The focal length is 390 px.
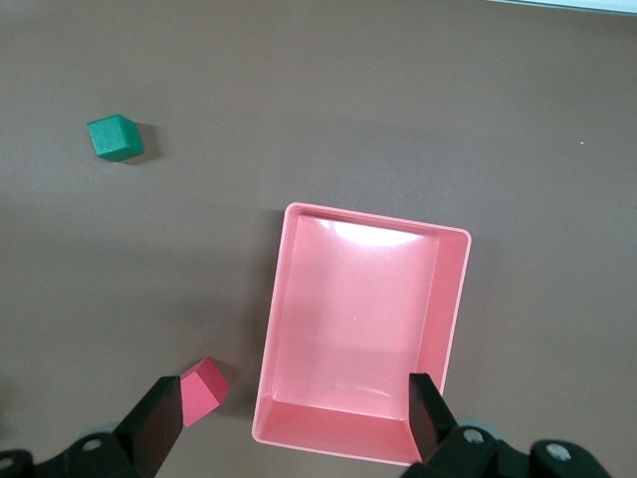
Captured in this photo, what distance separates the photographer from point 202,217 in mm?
590

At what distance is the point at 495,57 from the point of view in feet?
1.868

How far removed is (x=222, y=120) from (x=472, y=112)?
1.234 ft

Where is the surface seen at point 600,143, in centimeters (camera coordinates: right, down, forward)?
(42.2, -14.6, 57.5)

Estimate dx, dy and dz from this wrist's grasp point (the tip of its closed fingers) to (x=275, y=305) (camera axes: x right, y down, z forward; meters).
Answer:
(-0.049, 0.025, 0.344)

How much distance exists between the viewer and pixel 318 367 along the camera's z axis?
599mm

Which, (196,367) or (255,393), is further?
(255,393)

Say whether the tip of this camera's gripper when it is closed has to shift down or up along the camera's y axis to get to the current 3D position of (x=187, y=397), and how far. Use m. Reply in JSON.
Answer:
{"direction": "down", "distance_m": 0.162}

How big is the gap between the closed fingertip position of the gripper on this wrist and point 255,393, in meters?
0.487

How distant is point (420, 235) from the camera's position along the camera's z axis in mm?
581

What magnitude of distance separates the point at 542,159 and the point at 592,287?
0.693 ft

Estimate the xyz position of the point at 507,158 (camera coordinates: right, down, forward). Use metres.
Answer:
(0.281, -0.123, 0.578)

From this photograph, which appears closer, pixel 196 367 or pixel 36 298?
pixel 196 367

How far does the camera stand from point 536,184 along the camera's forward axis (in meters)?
0.580

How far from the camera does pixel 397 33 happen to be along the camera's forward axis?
57.0 centimetres

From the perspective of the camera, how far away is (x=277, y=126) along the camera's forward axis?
0.580 m

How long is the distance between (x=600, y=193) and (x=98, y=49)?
0.792 m

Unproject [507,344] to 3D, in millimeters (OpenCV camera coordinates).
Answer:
(289, 161, 595)

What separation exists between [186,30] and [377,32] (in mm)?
286

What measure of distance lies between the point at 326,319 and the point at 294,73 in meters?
0.376

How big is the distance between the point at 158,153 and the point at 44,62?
8.69 inches

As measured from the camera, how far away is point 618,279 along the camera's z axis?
1.923ft

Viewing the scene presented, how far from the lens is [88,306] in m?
0.601

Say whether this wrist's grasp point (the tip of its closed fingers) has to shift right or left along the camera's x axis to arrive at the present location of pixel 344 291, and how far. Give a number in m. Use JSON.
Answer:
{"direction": "right", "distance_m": 0.048}
